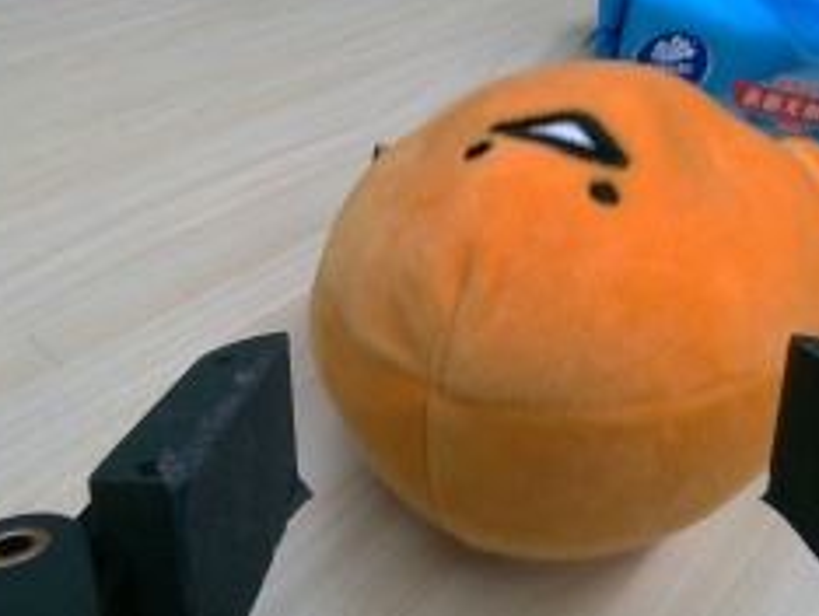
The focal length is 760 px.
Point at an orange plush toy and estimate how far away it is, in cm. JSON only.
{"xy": [579, 264], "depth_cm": 13.2}
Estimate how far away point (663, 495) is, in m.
0.144
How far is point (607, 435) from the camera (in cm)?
13.4
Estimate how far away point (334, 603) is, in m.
0.183
